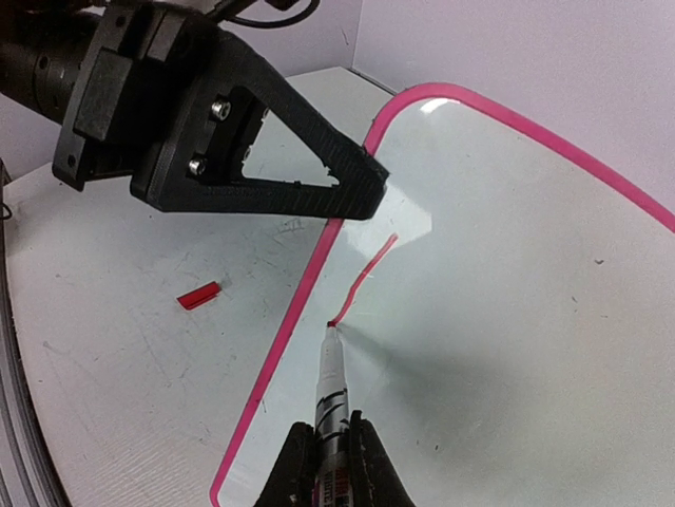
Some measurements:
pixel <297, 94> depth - 0.11 meters
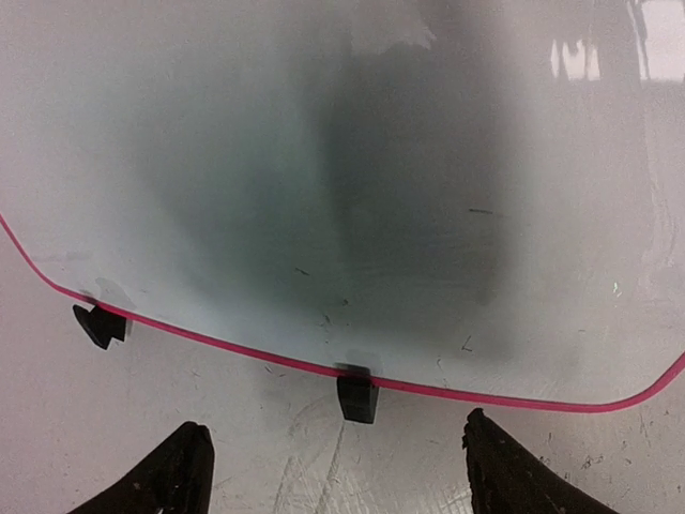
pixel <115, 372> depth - 0.21 meters
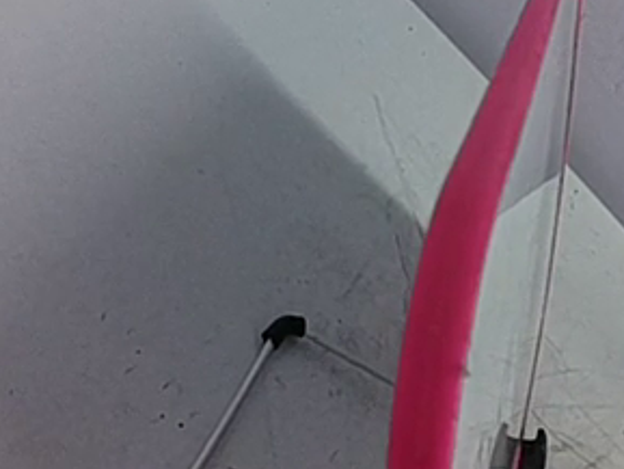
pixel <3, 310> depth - 0.32 meters
